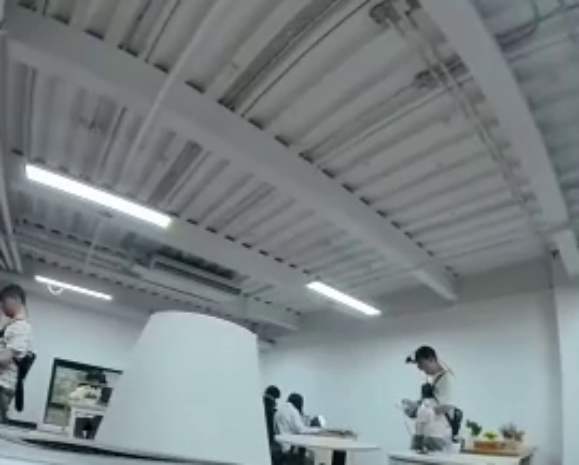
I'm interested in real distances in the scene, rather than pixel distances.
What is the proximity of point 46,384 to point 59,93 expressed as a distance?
14.132ft

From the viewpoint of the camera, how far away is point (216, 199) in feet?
10.895

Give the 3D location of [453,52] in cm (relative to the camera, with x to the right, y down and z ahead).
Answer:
(89.2, -108.6, 174.3)

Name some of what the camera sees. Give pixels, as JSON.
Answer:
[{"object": "lamp shade", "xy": [190, 395]}]

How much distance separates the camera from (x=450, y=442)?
1.824 meters

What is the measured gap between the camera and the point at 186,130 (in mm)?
2204

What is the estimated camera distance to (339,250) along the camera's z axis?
3.888 meters

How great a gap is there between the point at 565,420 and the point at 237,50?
4097mm

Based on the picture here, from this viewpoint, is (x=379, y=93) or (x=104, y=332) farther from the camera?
(x=104, y=332)

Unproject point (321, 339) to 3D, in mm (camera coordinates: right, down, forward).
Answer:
(544, 1804, 5329)

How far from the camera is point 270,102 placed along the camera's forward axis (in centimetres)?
230.6

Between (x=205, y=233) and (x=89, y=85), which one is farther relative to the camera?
(x=205, y=233)

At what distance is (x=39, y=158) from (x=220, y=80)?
2042 mm

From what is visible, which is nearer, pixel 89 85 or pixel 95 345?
pixel 89 85

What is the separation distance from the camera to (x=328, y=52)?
6.327ft

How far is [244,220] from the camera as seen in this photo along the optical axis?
141.97 inches

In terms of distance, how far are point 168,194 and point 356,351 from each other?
3.422 metres

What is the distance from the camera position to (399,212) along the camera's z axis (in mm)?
3103
